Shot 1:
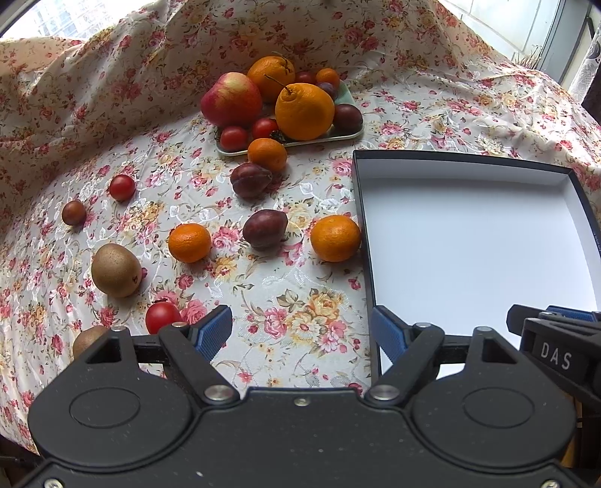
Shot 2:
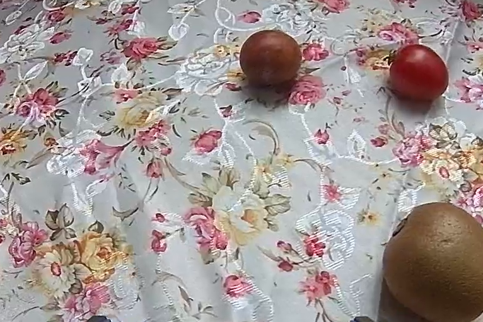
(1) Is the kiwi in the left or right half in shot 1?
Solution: Left
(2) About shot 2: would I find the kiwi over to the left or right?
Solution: Right
